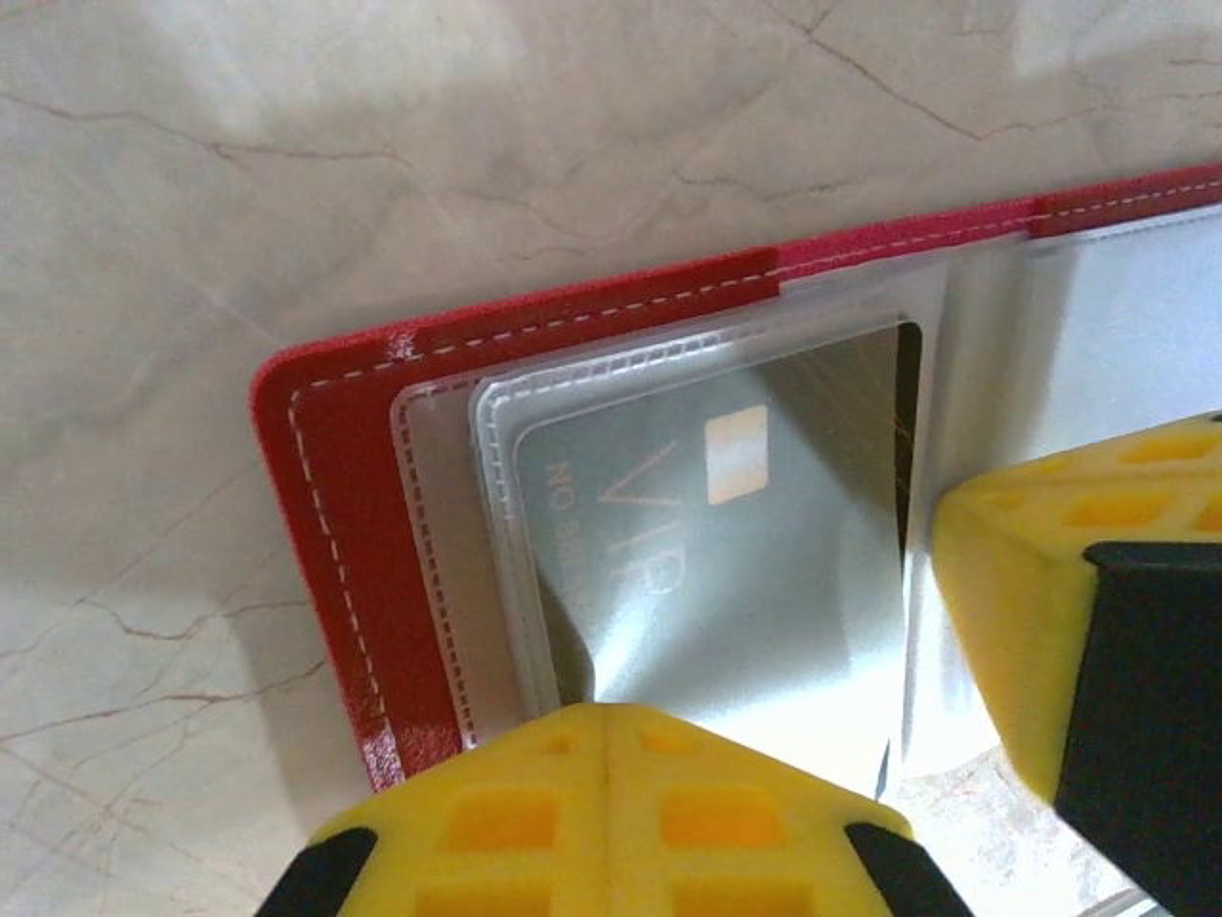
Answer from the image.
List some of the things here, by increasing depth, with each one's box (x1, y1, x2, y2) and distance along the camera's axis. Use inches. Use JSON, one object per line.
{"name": "red card holder", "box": [252, 162, 1222, 789], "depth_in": 2.9}
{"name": "silver VIP card", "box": [474, 309, 922, 793], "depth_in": 3.7}

